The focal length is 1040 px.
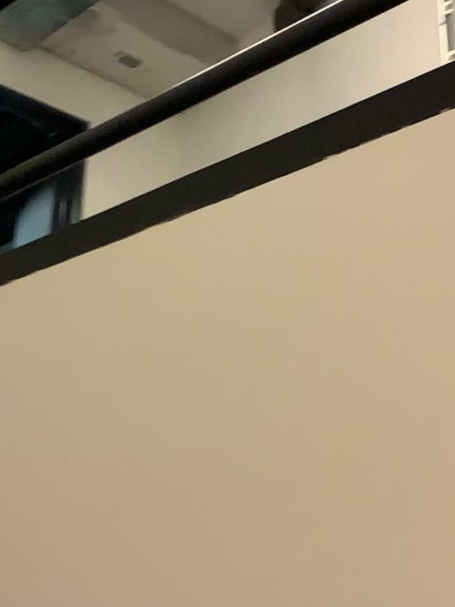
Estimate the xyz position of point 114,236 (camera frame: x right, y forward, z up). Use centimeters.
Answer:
(-13, 122, 8)

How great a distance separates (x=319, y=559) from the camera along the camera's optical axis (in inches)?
35.0

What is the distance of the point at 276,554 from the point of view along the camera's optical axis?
36.3 inches

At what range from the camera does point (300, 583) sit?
2.93 feet

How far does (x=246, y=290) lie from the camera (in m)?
1.05

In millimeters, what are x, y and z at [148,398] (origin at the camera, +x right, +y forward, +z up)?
(-82, 1094, -98)

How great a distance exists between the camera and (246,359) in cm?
102

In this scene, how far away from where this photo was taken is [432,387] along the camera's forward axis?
2.84 ft

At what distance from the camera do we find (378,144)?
98 centimetres

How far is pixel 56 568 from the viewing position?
1.10 m

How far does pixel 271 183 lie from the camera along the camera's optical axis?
108cm

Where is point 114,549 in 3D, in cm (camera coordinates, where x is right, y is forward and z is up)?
(-11, 105, -24)
